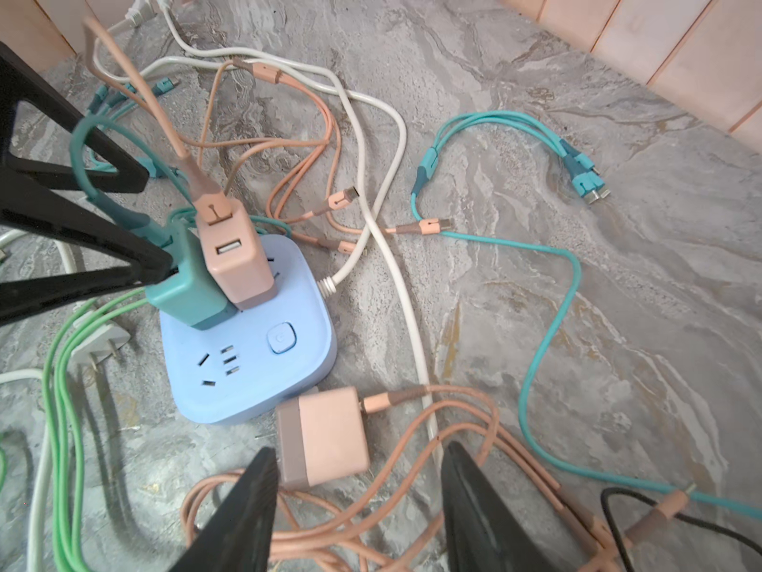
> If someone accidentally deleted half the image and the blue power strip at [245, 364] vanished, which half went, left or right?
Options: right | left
left
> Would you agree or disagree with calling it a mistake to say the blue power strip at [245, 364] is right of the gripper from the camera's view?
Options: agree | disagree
agree
